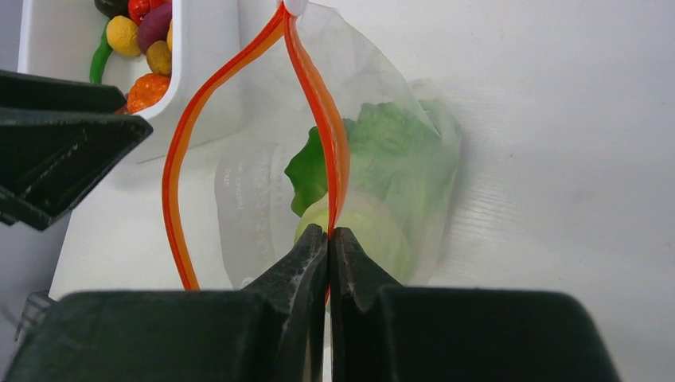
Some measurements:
- What's the distance to the surface at column 432, row 89 from the camera position (cm)?
= 39.3
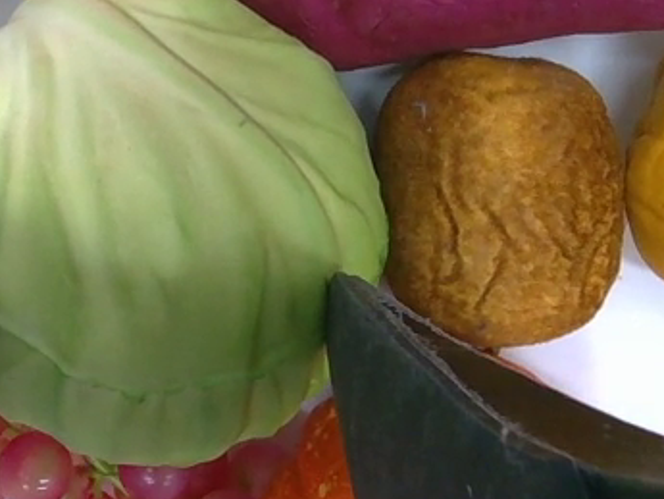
- What's the distance to the surface at column 434, row 174 from the camera position (cm)?
= 17.9
